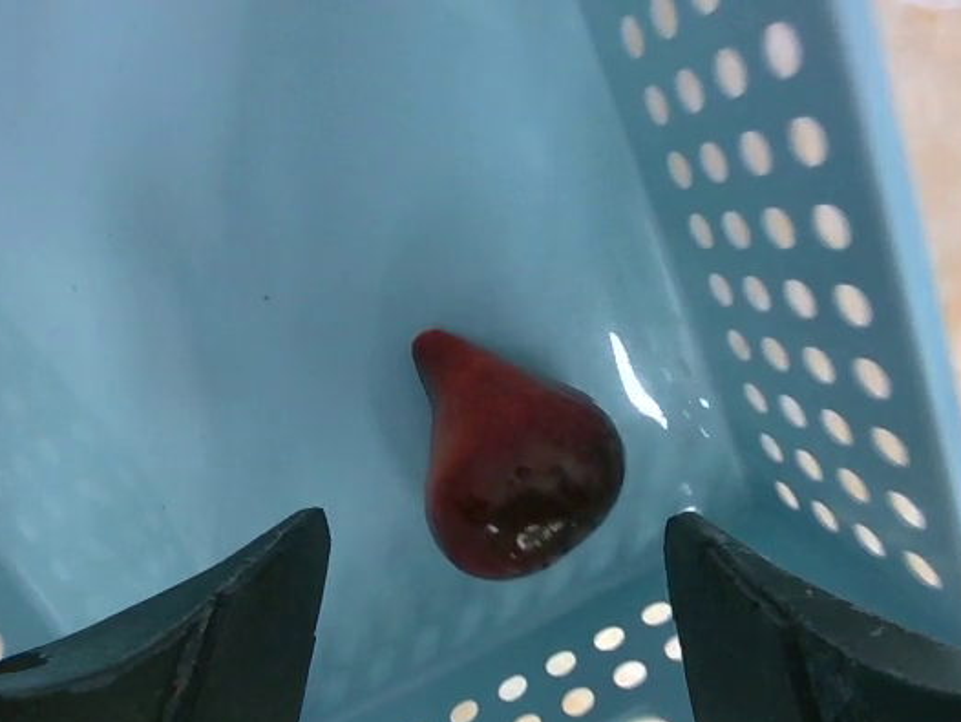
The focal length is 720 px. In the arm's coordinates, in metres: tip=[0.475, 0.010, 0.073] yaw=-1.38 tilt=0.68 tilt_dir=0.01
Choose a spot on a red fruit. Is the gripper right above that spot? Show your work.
Red fruit: pixel (527, 470)
Spot straight below the gripper: (494, 523)
Offset right in the picture ≈ 0.007 m
Offset up in the picture ≈ 0.012 m
Picture right, in the arm's axes = (cos(yaw), sin(yaw)) = (cos(-1.38), sin(-1.38)) = (0.190, -0.982)
Picture up, in the arm's axes = (-sin(yaw), cos(yaw)) = (0.982, 0.190)
Move = offset right · picture right + offset up · picture up = 0.007 · (0.190, -0.982) + 0.012 · (0.982, 0.190) = (0.013, -0.005) m
New position = tip + move = (0.475, 0.010) + (0.013, -0.005) = (0.488, 0.005) m
Length of the move = √(0.013² + (-0.005)²) = 0.014 m
Lined up (within 0.02 m)? 0.014 < 0.02, so yes
